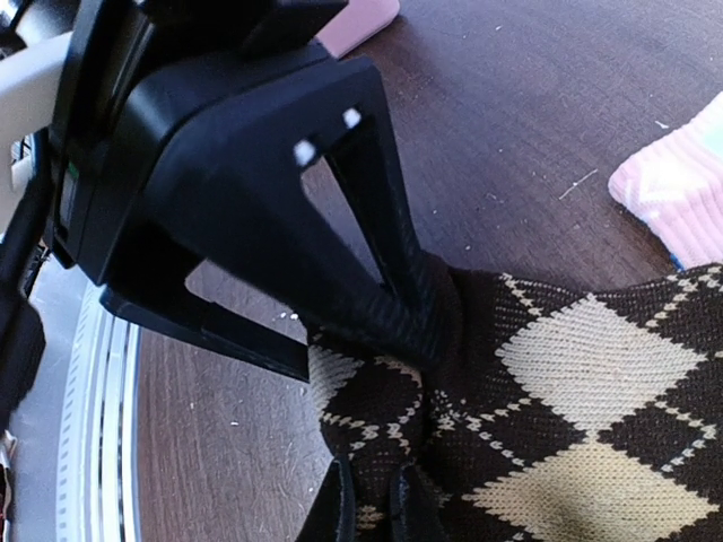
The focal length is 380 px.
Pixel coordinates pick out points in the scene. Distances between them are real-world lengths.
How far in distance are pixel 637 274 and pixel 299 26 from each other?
0.106 m

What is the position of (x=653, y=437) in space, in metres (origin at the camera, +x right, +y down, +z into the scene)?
(0.066, 0.039, 0.065)

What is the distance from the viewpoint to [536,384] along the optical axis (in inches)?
3.39

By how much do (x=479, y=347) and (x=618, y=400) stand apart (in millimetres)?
40

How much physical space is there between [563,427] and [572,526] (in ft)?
0.083

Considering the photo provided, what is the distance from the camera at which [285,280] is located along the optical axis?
6.3cm

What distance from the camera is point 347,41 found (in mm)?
251

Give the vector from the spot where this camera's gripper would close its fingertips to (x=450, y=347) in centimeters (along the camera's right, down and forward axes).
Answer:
(2.1, -3.3, 0.9)

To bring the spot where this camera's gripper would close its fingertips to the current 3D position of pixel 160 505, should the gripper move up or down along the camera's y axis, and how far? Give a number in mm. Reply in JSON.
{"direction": "down", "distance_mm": 57}

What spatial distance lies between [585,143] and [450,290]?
0.077 m

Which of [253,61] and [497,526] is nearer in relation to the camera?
[253,61]

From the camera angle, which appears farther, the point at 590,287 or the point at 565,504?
the point at 590,287

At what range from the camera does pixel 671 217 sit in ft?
0.265

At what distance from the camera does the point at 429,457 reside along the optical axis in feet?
0.300

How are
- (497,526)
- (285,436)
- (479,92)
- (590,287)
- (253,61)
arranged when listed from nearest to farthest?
(253,61) < (497,526) < (590,287) < (285,436) < (479,92)

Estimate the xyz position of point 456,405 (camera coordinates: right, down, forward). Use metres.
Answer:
(0.023, 0.035, 0.093)

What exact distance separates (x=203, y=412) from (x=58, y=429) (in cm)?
21.3

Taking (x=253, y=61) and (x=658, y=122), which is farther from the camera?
(x=658, y=122)

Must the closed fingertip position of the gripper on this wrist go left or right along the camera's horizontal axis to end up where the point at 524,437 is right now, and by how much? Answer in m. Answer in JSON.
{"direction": "right", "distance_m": 0.036}

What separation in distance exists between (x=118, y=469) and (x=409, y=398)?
0.192 m

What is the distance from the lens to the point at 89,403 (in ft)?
0.704

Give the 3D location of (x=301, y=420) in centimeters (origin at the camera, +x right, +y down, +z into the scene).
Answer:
(-2.3, 5.3, 12.6)

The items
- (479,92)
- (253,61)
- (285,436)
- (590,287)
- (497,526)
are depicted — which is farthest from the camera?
(479,92)

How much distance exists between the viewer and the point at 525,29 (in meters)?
0.171

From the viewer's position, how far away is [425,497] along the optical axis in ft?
0.228

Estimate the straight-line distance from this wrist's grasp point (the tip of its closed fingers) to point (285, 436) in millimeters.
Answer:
46

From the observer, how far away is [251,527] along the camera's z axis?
0.369 feet
